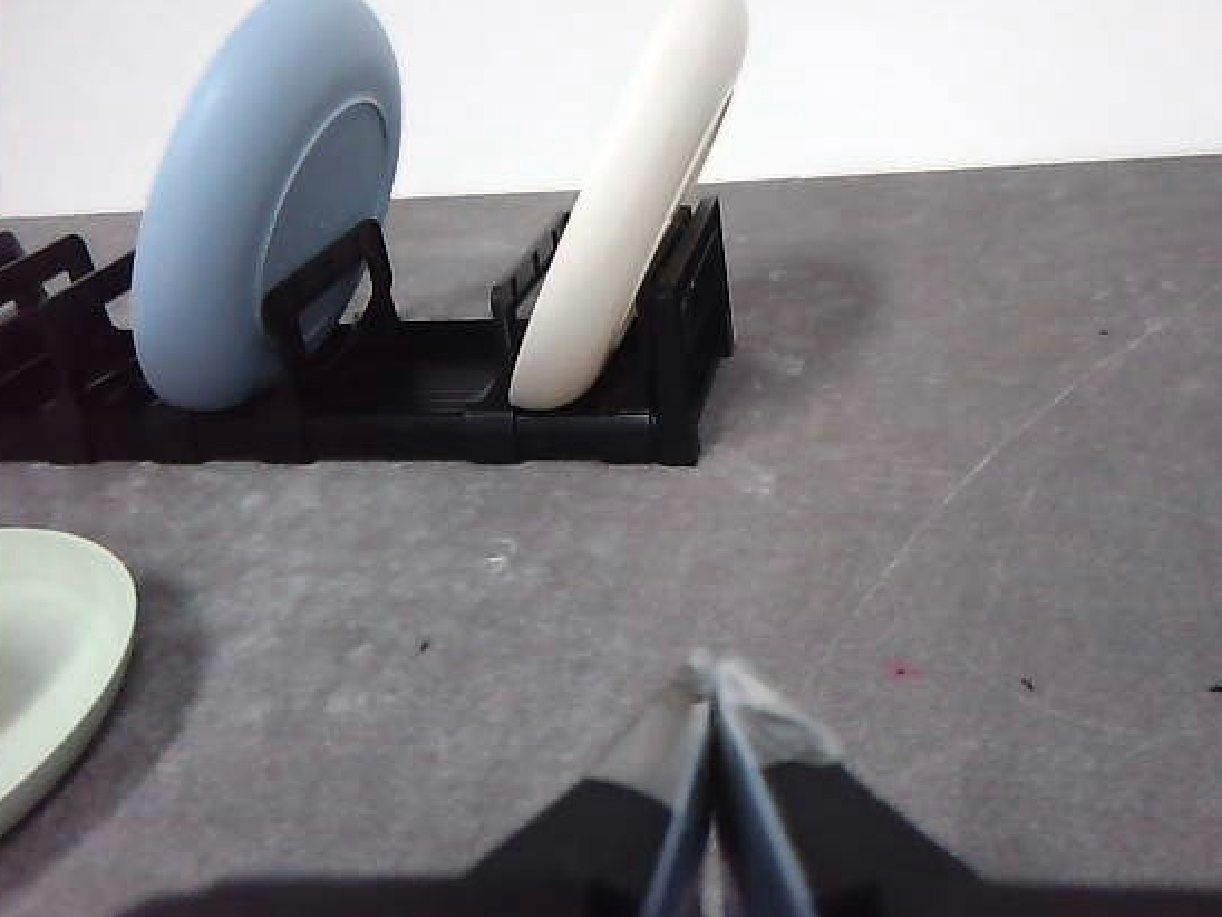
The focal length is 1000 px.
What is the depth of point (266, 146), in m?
0.365
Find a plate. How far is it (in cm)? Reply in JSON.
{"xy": [284, 148], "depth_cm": 37.6}
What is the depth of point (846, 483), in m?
0.403
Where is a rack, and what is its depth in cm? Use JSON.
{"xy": [393, 389], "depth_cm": 49.9}
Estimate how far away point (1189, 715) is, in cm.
28.5
